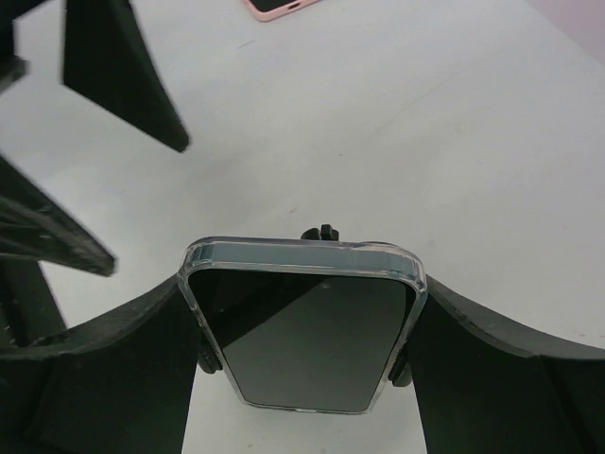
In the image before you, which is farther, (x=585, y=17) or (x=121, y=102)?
(x=585, y=17)

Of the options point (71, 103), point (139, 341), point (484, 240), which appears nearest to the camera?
point (139, 341)

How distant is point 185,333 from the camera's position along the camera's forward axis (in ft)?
0.377

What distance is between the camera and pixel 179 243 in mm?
365

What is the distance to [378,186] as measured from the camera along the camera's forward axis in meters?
0.402

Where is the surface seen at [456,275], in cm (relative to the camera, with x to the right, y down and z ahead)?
(15.0, 4.6, 36.9)

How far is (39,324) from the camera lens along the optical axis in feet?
1.084

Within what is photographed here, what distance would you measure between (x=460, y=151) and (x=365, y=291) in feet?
1.225

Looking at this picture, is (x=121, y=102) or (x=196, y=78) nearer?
(x=121, y=102)

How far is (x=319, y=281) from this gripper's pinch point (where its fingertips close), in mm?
45

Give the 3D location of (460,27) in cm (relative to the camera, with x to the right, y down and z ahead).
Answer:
(21.2, -27.8, 50.4)

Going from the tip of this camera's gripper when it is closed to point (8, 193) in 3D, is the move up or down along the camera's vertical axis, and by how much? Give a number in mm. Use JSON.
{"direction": "up", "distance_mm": 30}

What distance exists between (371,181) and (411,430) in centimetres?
24.3

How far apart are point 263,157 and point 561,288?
0.338m

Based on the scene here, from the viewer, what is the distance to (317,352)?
13.8 cm

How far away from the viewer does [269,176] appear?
400mm

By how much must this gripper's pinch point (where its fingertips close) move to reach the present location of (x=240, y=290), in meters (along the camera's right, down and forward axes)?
(-0.019, 0.002, -0.038)

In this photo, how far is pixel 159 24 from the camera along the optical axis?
1.556 ft

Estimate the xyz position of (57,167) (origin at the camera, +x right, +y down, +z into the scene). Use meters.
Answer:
(-0.266, -0.066, 0.390)

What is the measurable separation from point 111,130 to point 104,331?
0.396 m

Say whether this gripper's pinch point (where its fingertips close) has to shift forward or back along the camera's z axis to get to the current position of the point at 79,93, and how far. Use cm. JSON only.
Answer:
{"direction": "forward", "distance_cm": 6.0}

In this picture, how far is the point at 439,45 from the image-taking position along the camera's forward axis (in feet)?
1.603

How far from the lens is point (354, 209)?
15.38 inches

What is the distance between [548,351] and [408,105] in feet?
1.408

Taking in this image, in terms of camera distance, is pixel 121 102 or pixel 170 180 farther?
pixel 170 180

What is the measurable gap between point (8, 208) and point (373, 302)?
0.448 feet

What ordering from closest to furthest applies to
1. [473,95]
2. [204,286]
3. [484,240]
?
[204,286] < [484,240] < [473,95]
